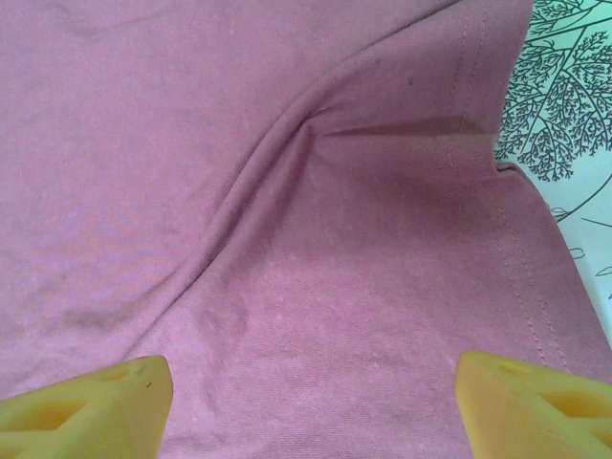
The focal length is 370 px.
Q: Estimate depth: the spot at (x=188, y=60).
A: 0.205 m from the camera.
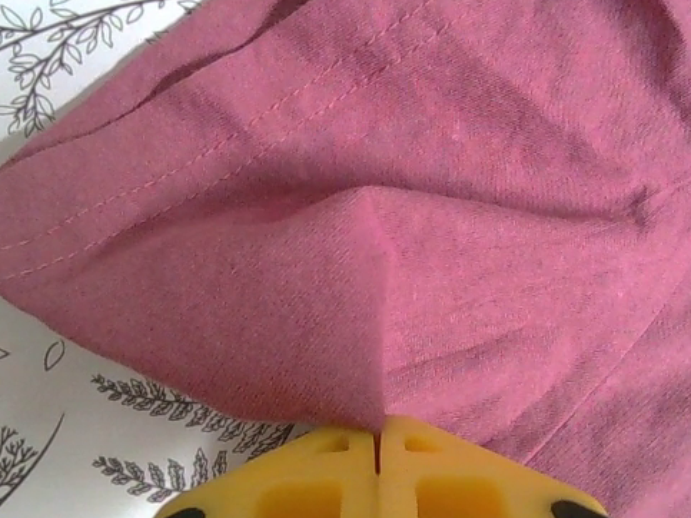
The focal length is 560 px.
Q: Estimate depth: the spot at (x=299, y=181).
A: 0.119 m from the camera.
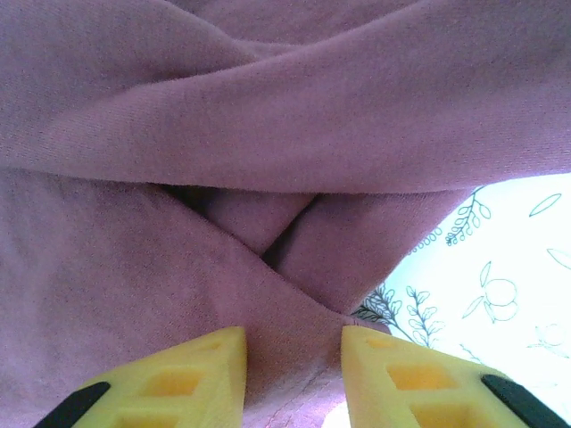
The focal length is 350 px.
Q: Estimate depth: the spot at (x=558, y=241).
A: 0.104 m from the camera.
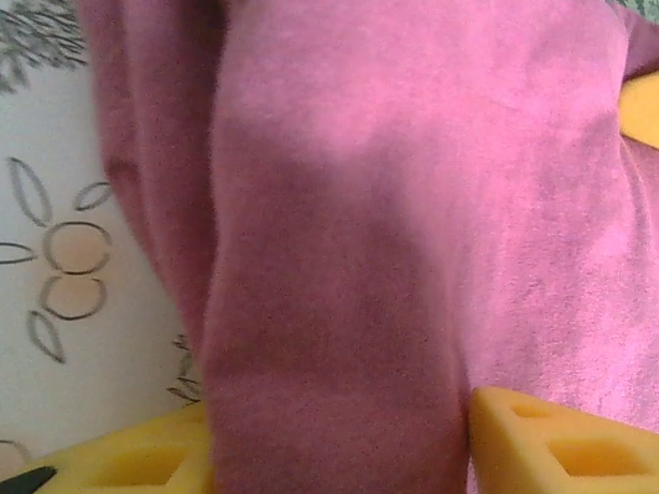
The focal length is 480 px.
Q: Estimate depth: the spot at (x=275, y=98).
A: 0.070 m from the camera.
